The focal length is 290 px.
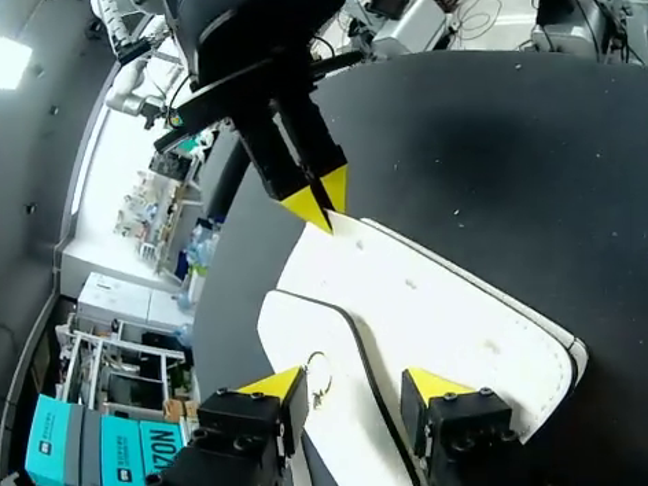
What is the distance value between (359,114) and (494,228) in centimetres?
22.4

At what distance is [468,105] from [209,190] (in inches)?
44.06

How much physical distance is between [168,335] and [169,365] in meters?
0.408

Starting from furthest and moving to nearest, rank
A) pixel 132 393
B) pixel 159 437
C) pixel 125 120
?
pixel 125 120 > pixel 132 393 > pixel 159 437

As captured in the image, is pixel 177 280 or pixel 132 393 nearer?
pixel 132 393

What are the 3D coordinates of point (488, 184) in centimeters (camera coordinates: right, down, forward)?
(9.8, -3.8, 15.5)

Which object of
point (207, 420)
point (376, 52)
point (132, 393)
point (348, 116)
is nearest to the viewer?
point (207, 420)

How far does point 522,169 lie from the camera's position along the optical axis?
13.7cm

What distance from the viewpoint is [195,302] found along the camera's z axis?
3941 mm

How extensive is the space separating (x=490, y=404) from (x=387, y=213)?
0.560 ft

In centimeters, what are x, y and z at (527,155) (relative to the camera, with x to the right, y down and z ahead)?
(11.8, -5.5, 13.5)

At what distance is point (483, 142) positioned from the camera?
0.164 m

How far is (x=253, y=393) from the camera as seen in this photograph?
0.296ft

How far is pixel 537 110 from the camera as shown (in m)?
0.134

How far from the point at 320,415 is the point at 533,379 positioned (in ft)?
0.370

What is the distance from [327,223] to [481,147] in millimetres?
115

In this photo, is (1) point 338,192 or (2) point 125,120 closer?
(1) point 338,192

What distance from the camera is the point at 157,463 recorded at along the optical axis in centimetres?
60.7

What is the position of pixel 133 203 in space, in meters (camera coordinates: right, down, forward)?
(-3.273, -0.736, 4.192)

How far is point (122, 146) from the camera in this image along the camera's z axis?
3796 mm

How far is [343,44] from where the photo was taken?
1.771 metres

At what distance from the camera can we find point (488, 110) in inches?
6.59

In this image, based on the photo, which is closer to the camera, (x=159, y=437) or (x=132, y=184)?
(x=159, y=437)
